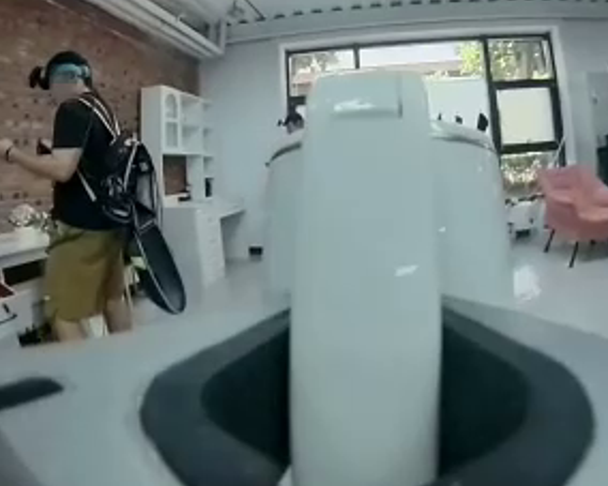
> What's the camera depth reading for the surface at x=437, y=105?
Close to 11.3 ft.
> Distance between the surface at x=253, y=86 and the surface at x=159, y=153 please
About 4.9 ft apart.
> The surface at x=253, y=129 and the surface at x=159, y=153: which is further from the camera?
That's the surface at x=253, y=129.
> Compute the depth of the surface at x=125, y=20 in camera coordinates.
It's about 8.2 ft away.
> For this image, determine the depth of the surface at x=257, y=123.
12.6 ft from the camera.
> The surface at x=257, y=123 is how far from the surface at x=527, y=56?
My estimate is 11.8 ft.
> What distance separates the surface at x=253, y=86 from the camera?
Roughly 12.3 ft from the viewpoint.
> Find the real distance, not the image one, between the surface at x=437, y=105 and the surface at x=125, y=20.
Looks like 11.7 ft.
